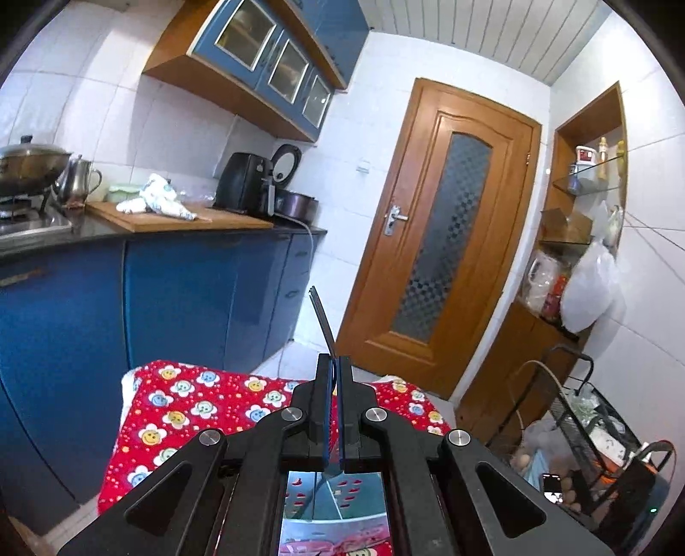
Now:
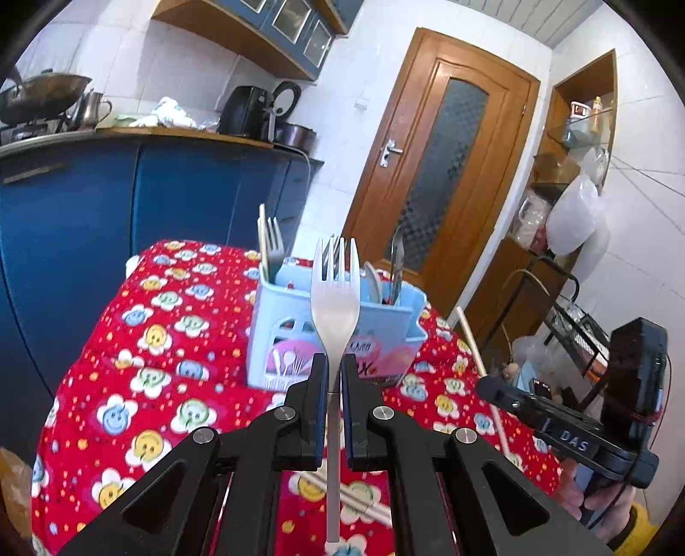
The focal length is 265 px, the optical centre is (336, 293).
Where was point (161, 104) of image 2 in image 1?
[149, 183]
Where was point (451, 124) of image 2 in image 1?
[455, 184]
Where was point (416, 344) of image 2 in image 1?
hidden
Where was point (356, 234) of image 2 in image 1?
[362, 306]
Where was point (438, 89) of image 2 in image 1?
[441, 146]
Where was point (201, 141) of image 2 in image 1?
[192, 232]
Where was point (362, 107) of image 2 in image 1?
[365, 170]
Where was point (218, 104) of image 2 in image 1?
[215, 170]
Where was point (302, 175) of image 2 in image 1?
[305, 247]
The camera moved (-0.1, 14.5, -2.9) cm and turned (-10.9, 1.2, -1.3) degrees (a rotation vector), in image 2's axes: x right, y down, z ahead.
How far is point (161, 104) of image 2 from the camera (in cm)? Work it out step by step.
Match in image 1: (149, 183)
Lens distortion: too large to triangulate
Estimated depth ≈ 49.6 cm
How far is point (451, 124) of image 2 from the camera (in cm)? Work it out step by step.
Match in image 1: (455, 184)
Lens distortion: too large to triangulate
Estimated depth ≈ 120.5 cm
